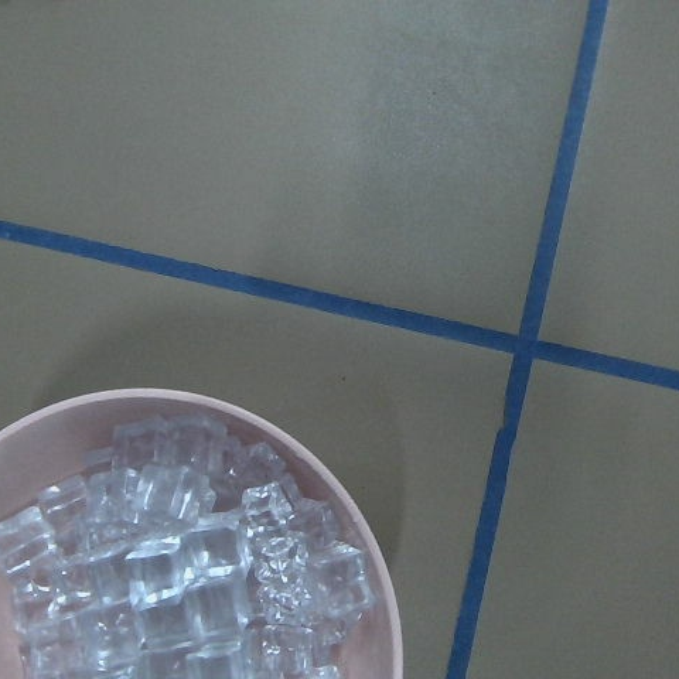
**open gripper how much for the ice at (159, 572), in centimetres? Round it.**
about 3 cm

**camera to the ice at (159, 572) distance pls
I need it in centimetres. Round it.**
about 29 cm

